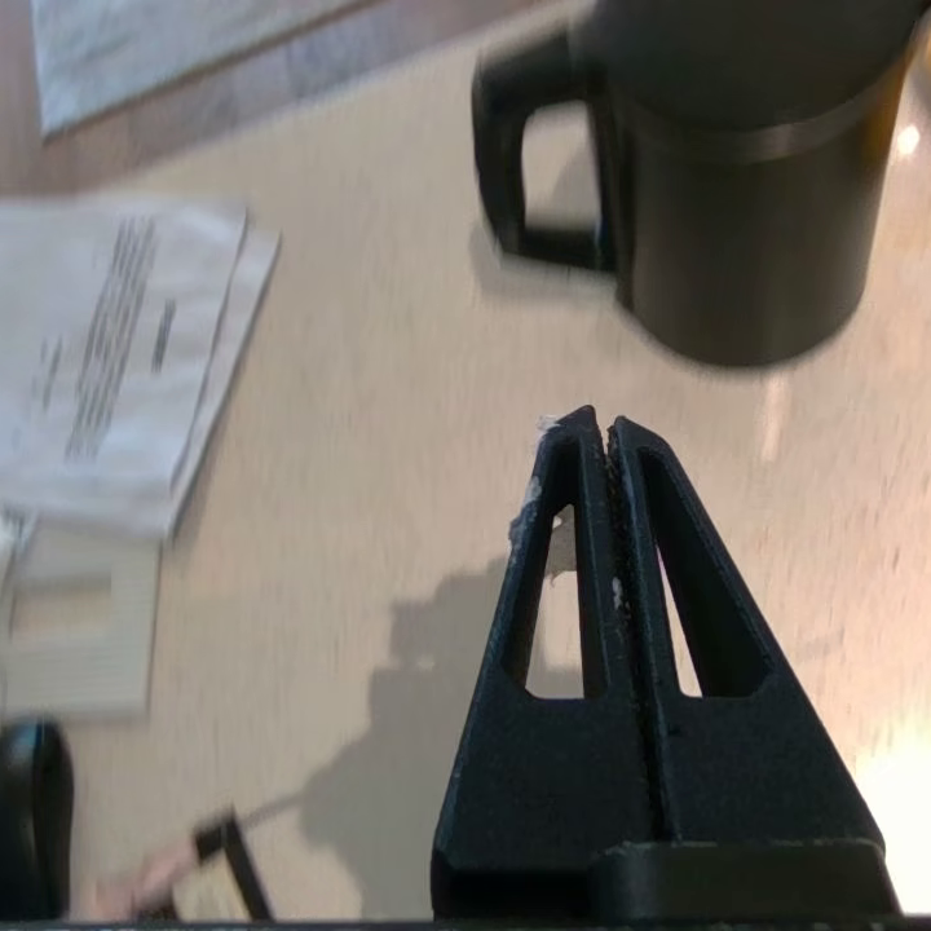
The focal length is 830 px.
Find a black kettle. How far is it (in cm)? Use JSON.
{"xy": [731, 170], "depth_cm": 30.8}
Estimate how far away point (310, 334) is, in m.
0.528
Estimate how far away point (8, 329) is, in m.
0.576
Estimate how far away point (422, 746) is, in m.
0.426
